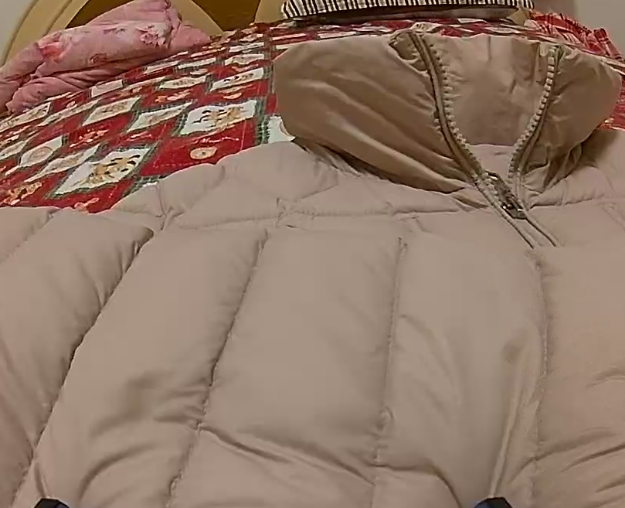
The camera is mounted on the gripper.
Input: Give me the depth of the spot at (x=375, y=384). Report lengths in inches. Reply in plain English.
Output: Maybe 4.5 inches.
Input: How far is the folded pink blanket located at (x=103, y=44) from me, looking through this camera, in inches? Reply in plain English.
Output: Roughly 37.1 inches from the viewpoint.
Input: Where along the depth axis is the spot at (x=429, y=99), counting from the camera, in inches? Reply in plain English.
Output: I'd say 8.0 inches.
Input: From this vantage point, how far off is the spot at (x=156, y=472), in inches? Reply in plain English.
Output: Roughly 3.8 inches from the viewpoint.
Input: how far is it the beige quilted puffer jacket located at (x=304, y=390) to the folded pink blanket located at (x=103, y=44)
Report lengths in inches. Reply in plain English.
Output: Estimated: 42.6 inches.
